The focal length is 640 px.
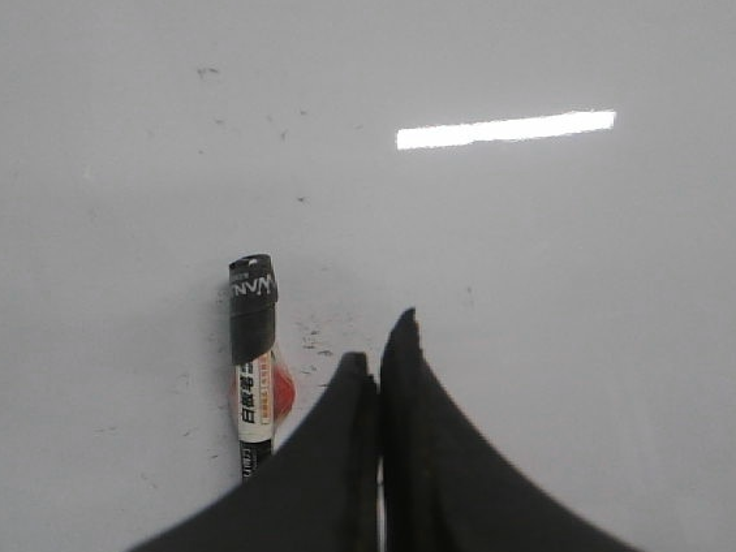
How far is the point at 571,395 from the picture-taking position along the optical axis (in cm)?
31.5

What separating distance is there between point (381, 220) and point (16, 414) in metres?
0.20

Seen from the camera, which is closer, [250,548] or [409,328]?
[250,548]

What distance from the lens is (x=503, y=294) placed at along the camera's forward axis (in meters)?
0.31

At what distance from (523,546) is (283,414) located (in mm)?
248

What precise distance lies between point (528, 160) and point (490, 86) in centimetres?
3.9

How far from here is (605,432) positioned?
0.32 metres

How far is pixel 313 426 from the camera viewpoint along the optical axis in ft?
0.31

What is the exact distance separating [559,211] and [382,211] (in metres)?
0.08

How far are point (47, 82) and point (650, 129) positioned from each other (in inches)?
10.90

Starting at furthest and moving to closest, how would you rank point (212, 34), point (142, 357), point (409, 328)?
point (142, 357), point (212, 34), point (409, 328)

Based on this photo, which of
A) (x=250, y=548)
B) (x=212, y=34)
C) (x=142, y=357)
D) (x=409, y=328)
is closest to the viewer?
(x=250, y=548)

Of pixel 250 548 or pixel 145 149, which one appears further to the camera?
pixel 145 149

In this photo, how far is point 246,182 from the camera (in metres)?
0.30

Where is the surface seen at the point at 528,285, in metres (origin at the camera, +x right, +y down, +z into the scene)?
(0.077, 0.005, 0.306)

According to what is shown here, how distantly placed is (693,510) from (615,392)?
7.5 centimetres

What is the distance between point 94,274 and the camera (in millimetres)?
302

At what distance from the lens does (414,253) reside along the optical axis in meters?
0.30

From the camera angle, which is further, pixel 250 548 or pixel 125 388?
pixel 125 388

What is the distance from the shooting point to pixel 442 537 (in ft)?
0.22

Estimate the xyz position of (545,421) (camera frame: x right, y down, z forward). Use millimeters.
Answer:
(87, 71, 316)

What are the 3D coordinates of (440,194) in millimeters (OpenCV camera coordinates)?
(34, -38, 298)

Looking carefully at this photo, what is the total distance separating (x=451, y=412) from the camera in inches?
3.85
